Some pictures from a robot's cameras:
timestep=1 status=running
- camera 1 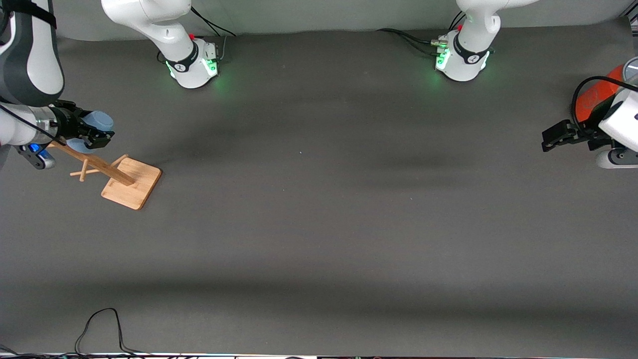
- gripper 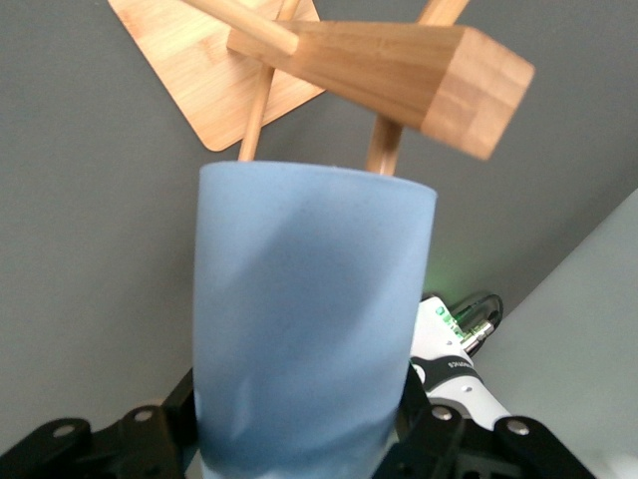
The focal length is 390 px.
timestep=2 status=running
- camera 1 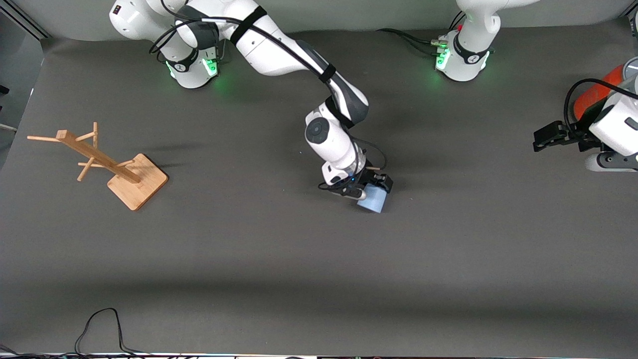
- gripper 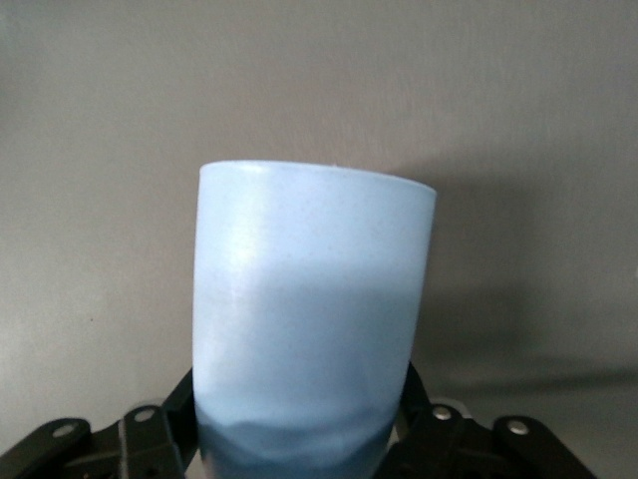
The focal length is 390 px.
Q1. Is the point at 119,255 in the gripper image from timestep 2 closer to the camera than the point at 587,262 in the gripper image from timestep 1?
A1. Yes.

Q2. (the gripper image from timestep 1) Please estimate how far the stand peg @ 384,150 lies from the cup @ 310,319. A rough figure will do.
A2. 6 centimeters.

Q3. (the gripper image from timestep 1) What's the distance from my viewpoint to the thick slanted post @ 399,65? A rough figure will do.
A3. 10 centimeters.

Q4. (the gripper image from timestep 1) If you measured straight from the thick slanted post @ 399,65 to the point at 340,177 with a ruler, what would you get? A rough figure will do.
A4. 4 centimeters.

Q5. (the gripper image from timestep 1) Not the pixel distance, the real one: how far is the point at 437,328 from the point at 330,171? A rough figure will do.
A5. 54 centimeters.

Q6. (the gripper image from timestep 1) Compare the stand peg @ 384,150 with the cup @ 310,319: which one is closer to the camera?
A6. The cup.

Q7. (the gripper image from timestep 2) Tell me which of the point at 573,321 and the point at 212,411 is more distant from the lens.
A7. The point at 573,321.

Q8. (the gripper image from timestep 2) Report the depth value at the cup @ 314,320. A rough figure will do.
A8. 9 centimeters.

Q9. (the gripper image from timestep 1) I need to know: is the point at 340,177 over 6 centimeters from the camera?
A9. Yes.

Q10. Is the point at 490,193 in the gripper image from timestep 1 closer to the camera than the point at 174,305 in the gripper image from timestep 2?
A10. No.

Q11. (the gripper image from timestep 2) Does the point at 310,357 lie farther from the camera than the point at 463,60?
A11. No.

